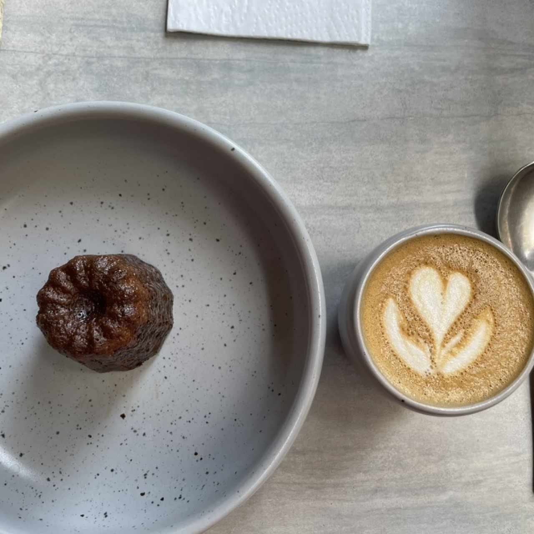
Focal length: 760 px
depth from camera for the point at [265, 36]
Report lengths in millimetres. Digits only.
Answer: 371
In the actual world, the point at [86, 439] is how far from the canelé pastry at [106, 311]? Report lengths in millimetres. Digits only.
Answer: 68
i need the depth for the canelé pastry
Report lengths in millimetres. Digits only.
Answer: 326
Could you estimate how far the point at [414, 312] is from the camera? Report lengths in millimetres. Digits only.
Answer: 333
